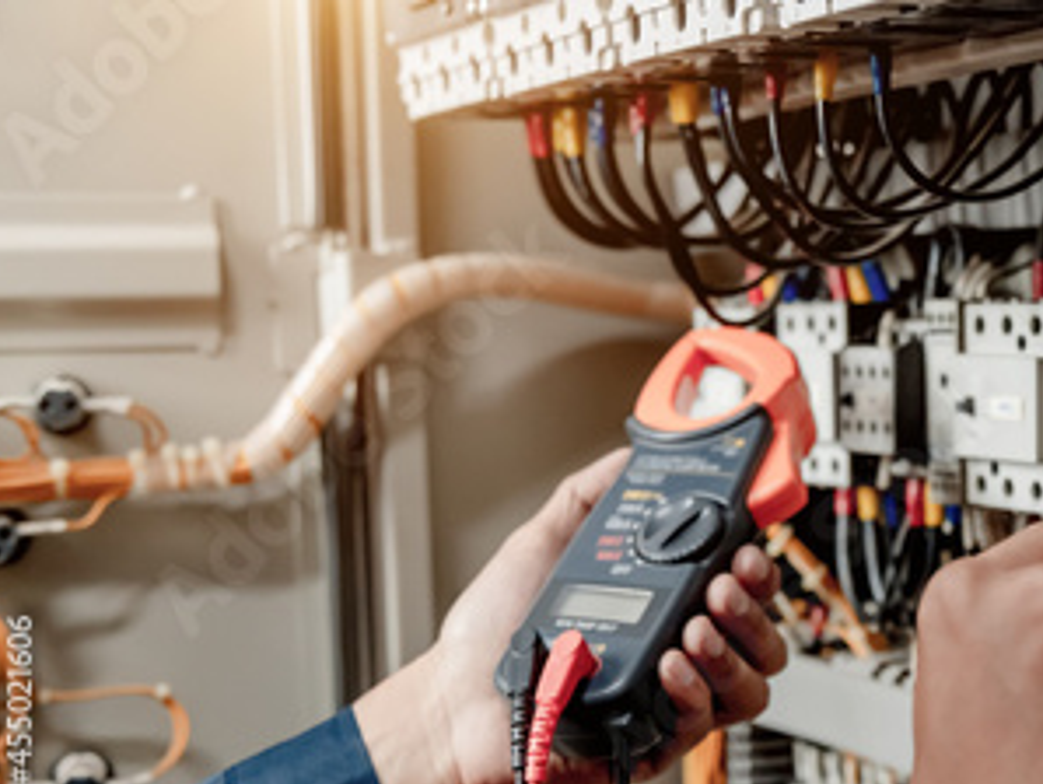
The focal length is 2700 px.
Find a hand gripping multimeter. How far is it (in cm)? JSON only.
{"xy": [670, 530], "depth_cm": 118.5}
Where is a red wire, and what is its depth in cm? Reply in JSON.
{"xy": [544, 733], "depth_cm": 108.0}
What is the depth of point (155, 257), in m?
1.574
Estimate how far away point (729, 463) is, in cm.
123.5
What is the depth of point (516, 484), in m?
1.698
